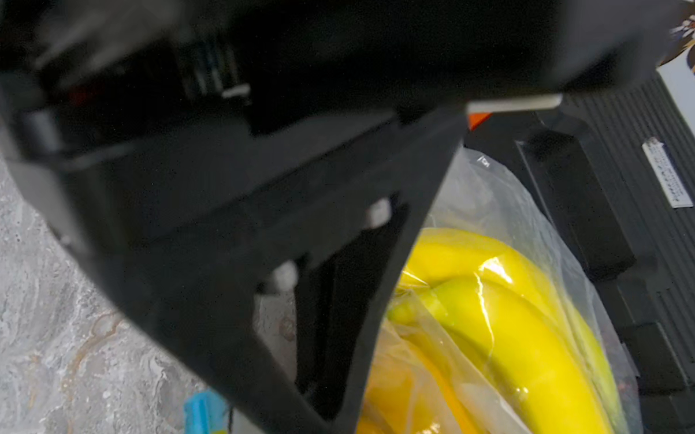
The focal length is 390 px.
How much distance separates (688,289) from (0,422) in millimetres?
473

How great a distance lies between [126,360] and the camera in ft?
0.564

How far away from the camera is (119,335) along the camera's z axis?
17.4cm

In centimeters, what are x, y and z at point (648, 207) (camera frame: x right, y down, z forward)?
(24.1, -0.4, 39.4)

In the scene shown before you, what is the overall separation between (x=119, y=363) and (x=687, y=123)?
60.5 cm

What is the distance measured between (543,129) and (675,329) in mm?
164

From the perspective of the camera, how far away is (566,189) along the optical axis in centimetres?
39.0

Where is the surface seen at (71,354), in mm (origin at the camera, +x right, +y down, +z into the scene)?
(-132, 62, 158)

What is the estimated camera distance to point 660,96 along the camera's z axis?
51.9 cm

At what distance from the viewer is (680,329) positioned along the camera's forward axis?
0.336 m

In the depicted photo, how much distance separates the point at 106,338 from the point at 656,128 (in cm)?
53.1

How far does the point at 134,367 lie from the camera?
173 mm

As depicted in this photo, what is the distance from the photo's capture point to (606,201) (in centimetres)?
37.1

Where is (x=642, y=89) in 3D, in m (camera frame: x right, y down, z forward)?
(0.293, -0.119, 0.499)

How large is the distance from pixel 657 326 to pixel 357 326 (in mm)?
317

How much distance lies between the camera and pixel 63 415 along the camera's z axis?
0.148m

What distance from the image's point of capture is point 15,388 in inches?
5.51
